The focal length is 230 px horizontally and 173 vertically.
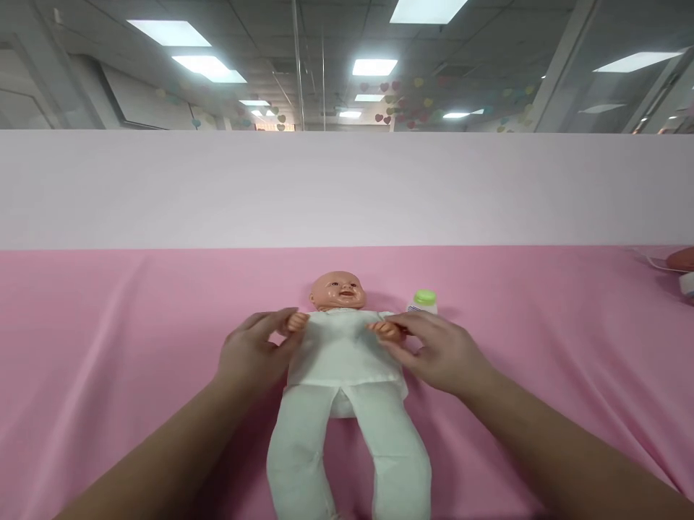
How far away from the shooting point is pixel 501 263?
0.858 m

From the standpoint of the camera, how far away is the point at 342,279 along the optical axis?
46.6cm

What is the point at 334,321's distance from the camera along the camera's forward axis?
15.79 inches

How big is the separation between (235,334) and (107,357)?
1.045 feet

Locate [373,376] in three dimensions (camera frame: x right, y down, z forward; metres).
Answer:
(0.036, 0.208, 0.311)

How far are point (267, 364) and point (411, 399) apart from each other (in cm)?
22.2

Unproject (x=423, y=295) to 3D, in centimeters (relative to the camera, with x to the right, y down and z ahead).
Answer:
(14.8, 9.2, 45.6)

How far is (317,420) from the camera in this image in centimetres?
26.3

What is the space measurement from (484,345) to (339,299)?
11.46 inches

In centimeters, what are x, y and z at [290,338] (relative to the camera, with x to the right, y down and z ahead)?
(-7.9, 14.7, 32.0)

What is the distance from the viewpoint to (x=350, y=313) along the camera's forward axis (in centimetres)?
42.0

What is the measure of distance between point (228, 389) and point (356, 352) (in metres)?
0.173

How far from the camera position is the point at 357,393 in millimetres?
281

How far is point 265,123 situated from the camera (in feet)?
18.641

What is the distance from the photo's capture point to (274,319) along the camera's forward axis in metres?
0.308

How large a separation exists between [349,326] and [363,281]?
0.298 metres

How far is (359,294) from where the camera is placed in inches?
17.61

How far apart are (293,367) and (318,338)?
0.208 feet
